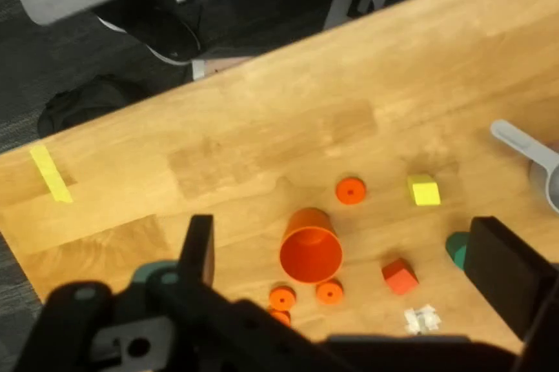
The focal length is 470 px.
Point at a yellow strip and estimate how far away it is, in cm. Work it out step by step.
Position in the image: (52, 174)
Endpoints: (35, 145), (65, 202)
Apparent size = √((65 − 35)² + (202 − 145)²) = 64 px
True size ≈ 8.8 cm
Depth = focal length × true size ÷ apparent size = 470 × 8.8 ÷ 64 = 64.6 cm
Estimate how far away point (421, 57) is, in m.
0.556
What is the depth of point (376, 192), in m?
0.614
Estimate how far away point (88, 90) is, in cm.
121.5
